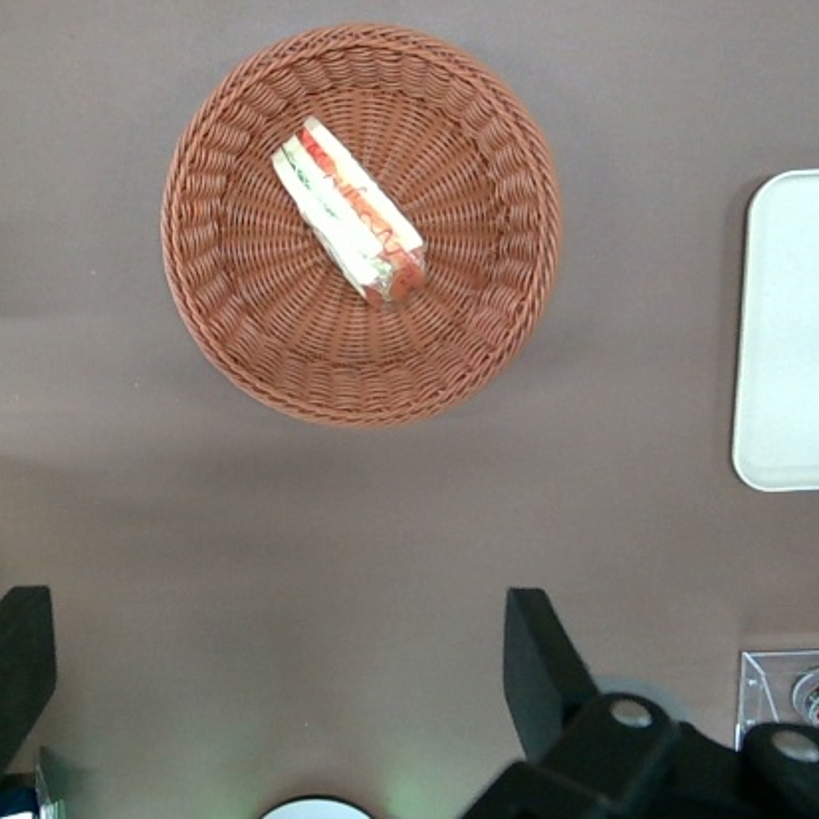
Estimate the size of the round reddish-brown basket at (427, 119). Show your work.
Real span ≈ 28.9 cm
Edges: (361, 24), (361, 425)
Span in the image = 425 - 24 = 401 px
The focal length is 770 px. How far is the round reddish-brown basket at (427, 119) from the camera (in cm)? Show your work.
Distance = focal length · real span / span in the image = 770 · 28.9 / 401 = 55.5 cm
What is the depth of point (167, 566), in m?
0.681
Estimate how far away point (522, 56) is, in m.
0.584
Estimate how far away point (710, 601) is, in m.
0.678
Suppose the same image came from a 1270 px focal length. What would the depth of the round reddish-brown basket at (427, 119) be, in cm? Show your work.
Distance = focal length · real span / span in the image = 1270 · 28.9 / 401 = 91.5 cm
